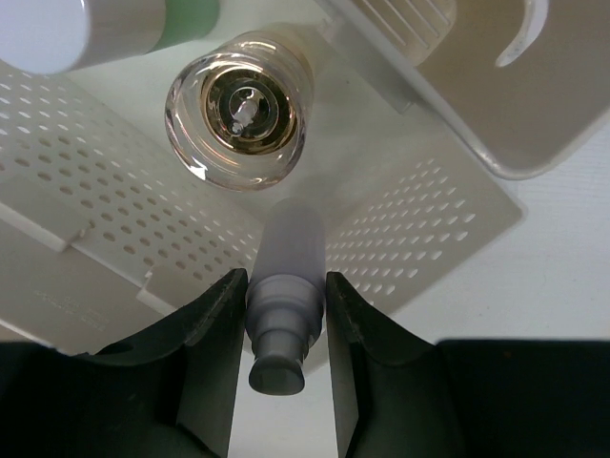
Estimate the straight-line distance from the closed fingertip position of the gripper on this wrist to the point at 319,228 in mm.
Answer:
36

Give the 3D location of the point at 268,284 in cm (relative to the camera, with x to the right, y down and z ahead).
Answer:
(-1.2, 1.7, 13.1)

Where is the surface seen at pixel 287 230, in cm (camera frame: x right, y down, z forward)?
(-0.6, -0.2, 16.3)

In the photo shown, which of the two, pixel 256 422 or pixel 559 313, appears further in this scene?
pixel 256 422

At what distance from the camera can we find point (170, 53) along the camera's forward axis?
0.621 feet

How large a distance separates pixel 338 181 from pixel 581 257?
17.1cm

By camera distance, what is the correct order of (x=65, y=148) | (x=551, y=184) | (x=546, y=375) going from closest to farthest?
(x=546, y=375) < (x=65, y=148) < (x=551, y=184)

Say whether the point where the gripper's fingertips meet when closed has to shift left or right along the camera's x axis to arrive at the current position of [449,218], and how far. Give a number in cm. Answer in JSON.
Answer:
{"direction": "right", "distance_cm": 6.6}

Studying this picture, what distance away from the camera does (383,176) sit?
0.717 ft

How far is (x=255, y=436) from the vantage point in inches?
14.83

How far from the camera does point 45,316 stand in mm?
117

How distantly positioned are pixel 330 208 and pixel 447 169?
79mm

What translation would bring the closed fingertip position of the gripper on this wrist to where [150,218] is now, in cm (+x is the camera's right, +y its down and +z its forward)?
(-6.5, -2.5, 2.3)

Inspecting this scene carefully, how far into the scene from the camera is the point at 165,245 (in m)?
0.168

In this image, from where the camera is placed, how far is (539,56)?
92mm

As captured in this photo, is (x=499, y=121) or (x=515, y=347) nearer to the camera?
(x=515, y=347)

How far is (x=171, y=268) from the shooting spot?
6.32 inches

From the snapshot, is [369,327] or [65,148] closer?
[369,327]

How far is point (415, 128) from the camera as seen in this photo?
0.663 ft

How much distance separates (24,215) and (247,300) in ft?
0.272

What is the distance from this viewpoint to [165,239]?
0.558ft

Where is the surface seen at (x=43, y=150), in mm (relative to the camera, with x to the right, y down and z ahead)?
(-108, -36, 155)

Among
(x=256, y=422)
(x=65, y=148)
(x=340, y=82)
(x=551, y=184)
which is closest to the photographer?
(x=65, y=148)

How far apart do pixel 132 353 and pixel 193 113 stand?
0.065 meters

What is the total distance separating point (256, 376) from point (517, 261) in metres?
0.211

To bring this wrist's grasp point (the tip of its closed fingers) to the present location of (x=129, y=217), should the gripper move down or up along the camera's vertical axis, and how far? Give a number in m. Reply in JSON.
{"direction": "up", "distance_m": 0.025}

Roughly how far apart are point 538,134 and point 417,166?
0.402 feet
